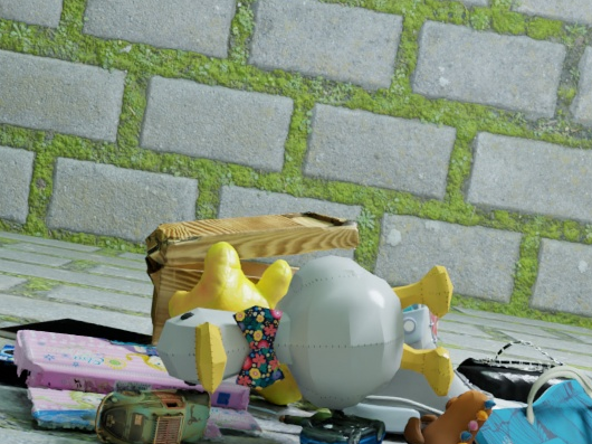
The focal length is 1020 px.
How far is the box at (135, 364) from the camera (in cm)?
97.7
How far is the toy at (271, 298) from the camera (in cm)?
94.8
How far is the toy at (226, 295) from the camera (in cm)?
110.5
